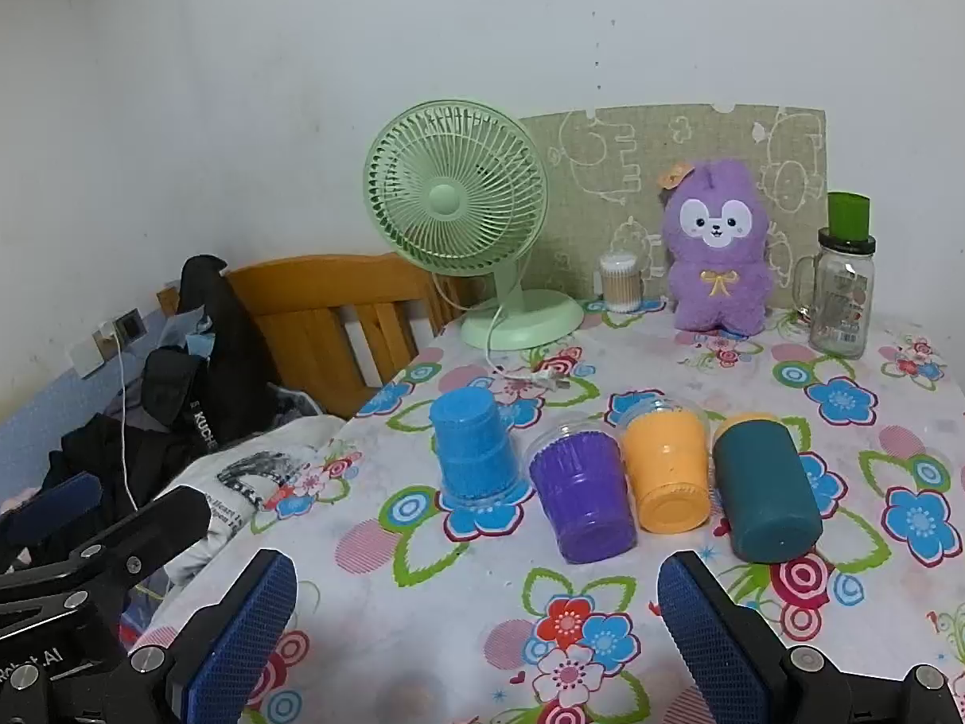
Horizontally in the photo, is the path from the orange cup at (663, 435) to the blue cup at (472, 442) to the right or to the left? Left
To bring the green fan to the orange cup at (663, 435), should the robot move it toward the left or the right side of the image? Right
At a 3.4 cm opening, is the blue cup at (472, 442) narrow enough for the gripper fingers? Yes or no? No
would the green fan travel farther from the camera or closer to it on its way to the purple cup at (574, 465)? Closer
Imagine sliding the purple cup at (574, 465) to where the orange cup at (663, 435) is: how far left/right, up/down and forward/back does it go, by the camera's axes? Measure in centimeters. Right by 6.6 cm, up by 1.9 cm, forward by 0.4 cm
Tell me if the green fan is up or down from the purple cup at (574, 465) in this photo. Up
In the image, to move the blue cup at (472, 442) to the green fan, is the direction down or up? Up
